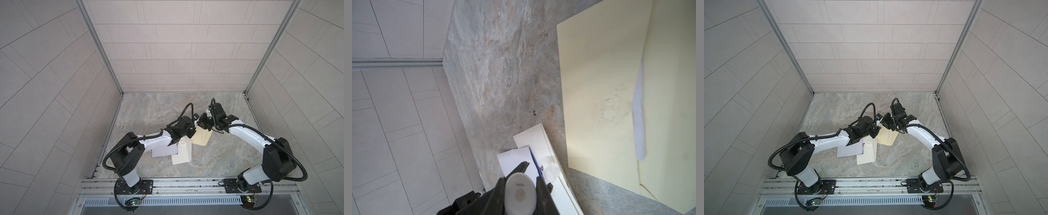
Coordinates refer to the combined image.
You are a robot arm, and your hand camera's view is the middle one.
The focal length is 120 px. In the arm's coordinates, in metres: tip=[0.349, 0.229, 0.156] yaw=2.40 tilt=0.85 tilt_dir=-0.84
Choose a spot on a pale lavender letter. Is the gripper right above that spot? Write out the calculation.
Pale lavender letter: at (514, 160)
Going straight down, the gripper lands at: (586, 126)
Offset right in the picture ~ -0.161 m
Offset up in the picture ~ -0.160 m
Picture right, in the arm's axes = (cos(yaw), sin(yaw)) = (cos(2.40), sin(2.40)) = (-0.737, 0.675)
Picture up, in the arm's axes = (-sin(yaw), cos(yaw)) = (-0.675, -0.737)
Move = offset right * picture right + offset up * picture up = -0.161 * (-0.737, 0.675) + (-0.160) * (-0.675, -0.737) = (0.227, 0.009) m
Target = tip + move = (0.349, 0.229) + (0.227, 0.009) = (0.576, 0.238) m
Length of the move = sqrt(0.227**2 + 0.009**2) = 0.227 m
Lined up (within 0.02 m)? 0.227 >= 0.02, so no
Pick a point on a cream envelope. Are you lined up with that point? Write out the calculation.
Cream envelope: at (594, 92)
Going straight down, the gripper lands at: (586, 126)
Offset right in the picture ~ 0.000 m
Offset up in the picture ~ 0.047 m
Picture right, in the arm's axes = (cos(yaw), sin(yaw)) = (cos(2.40), sin(2.40)) = (-0.737, 0.675)
Picture up, in the arm's axes = (-sin(yaw), cos(yaw)) = (-0.675, -0.737)
Move = offset right * picture right + offset up * picture up = 0.000 * (-0.737, 0.675) + 0.047 * (-0.675, -0.737) = (-0.032, -0.035) m
Target = tip + move = (0.349, 0.229) + (-0.032, -0.035) = (0.317, 0.194) m
Length of the move = sqrt((-0.032)**2 + (-0.035)**2) = 0.047 m
Lined up (within 0.02 m)? 0.047 >= 0.02, so no
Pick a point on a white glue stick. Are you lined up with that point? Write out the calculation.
White glue stick: at (520, 193)
Going straight down, the gripper lands at: (586, 126)
Offset right in the picture ~ 0.010 m, after correcting for the viewing angle (in raw pixels, the point is left of the landing spot)
Offset up in the picture ~ 0.007 m, after correcting for the viewing angle (in raw pixels, the point is below the landing spot)
Picture right, in the arm's axes = (cos(yaw), sin(yaw)) = (cos(2.40), sin(2.40)) = (-0.737, 0.675)
Picture up, in the arm's axes = (-sin(yaw), cos(yaw)) = (-0.675, -0.737)
Move = offset right * picture right + offset up * picture up = 0.010 * (-0.737, 0.675) + 0.007 * (-0.675, -0.737) = (-0.012, 0.002) m
Target = tip + move = (0.349, 0.229) + (-0.012, 0.002) = (0.337, 0.231) m
Length of the move = sqrt((-0.012)**2 + 0.002**2) = 0.012 m
Lined up (within 0.02 m)? 0.012 < 0.02, so yes
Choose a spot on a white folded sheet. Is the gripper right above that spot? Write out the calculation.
White folded sheet: at (536, 141)
Going straight down, the gripper lands at: (586, 126)
Offset right in the picture ~ -0.090 m
Offset up in the picture ~ -0.069 m
Picture right, in the arm's axes = (cos(yaw), sin(yaw)) = (cos(2.40), sin(2.40)) = (-0.737, 0.675)
Picture up, in the arm's axes = (-sin(yaw), cos(yaw)) = (-0.675, -0.737)
Move = offset right * picture right + offset up * picture up = -0.090 * (-0.737, 0.675) + (-0.069) * (-0.675, -0.737) = (0.113, -0.010) m
Target = tip + move = (0.349, 0.229) + (0.113, -0.010) = (0.462, 0.219) m
Length of the move = sqrt(0.113**2 + (-0.010)**2) = 0.113 m
Lined up (within 0.02 m)? 0.113 >= 0.02, so no
